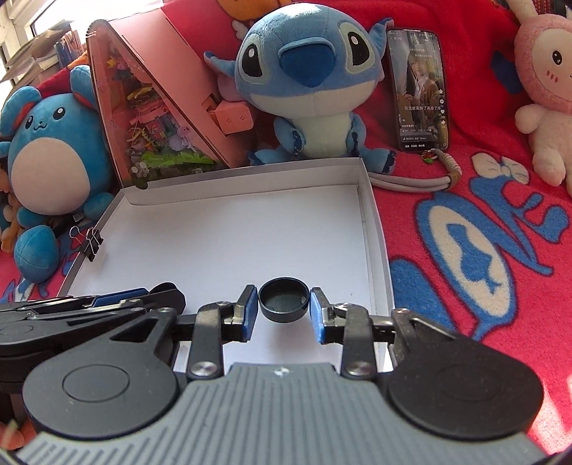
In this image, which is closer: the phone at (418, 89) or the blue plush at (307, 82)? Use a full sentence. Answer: Comparing the phone at (418, 89) and the blue plush at (307, 82), the smaller distance from the camera belongs to the blue plush.
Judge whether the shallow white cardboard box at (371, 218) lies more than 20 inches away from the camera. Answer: no
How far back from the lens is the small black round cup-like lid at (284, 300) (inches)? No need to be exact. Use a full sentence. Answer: The depth of the small black round cup-like lid at (284, 300) is 6 inches.
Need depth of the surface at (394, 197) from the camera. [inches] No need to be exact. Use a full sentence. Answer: Seen from the camera, the surface at (394, 197) lies at a depth of 10 inches.
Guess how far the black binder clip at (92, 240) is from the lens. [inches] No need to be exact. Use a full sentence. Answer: The camera sees the black binder clip at (92, 240) at a depth of 10 inches.
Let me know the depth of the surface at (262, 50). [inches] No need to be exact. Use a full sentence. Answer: From where the picture was taken, the surface at (262, 50) is about 8 inches away.
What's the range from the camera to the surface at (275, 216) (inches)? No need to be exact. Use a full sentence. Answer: The surface at (275, 216) appears at a camera distance of 10 inches.
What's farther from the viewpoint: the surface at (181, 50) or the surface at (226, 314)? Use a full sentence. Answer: Seen from the camera, of the surface at (181, 50) and the surface at (226, 314) the further one is the surface at (181, 50).
